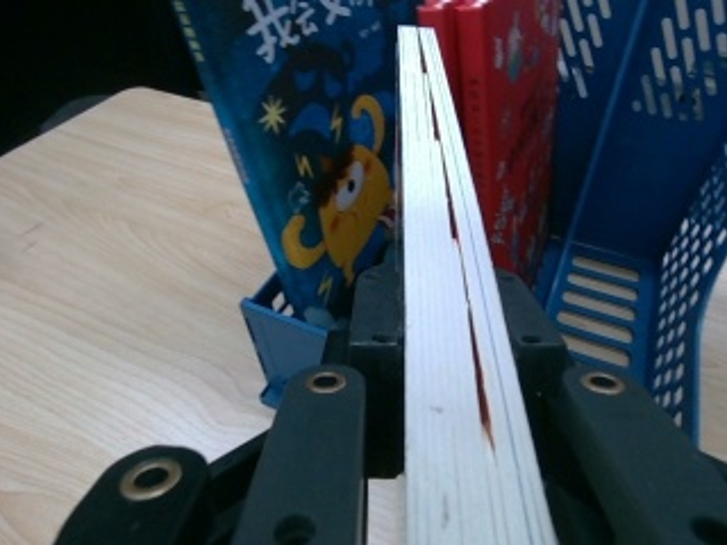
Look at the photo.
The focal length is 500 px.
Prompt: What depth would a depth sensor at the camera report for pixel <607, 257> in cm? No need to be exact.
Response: 43

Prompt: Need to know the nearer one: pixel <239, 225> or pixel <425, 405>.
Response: pixel <425, 405>

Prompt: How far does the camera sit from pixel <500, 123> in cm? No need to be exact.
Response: 24

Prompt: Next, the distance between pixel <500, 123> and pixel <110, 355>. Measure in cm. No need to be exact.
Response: 33

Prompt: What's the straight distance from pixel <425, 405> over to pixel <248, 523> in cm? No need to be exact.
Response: 3

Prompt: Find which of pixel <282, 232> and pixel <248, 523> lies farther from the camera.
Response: pixel <282, 232>

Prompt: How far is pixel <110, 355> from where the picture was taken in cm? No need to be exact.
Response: 39

